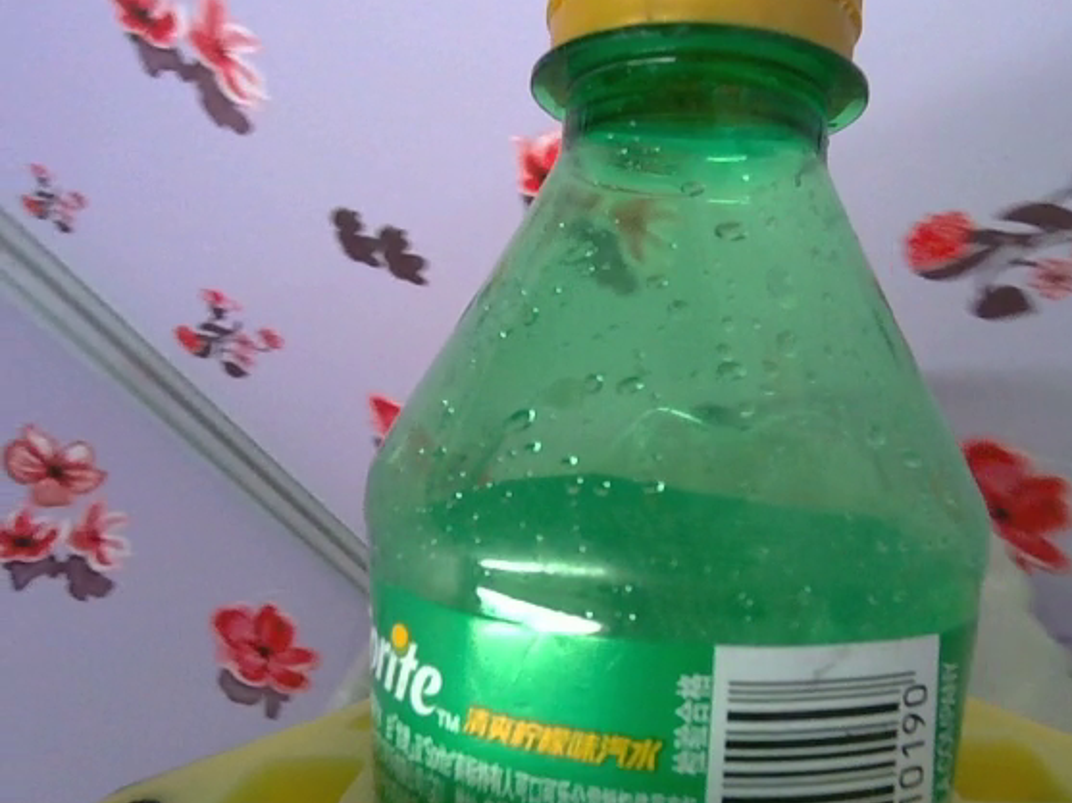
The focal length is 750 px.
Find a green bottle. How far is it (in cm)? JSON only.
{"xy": [678, 522], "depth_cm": 5.5}
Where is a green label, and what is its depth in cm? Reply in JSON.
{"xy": [541, 753], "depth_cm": 5.5}
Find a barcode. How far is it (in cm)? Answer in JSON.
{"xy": [822, 742], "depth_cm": 5.5}
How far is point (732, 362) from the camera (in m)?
0.061
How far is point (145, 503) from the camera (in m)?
0.639
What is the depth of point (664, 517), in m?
0.056
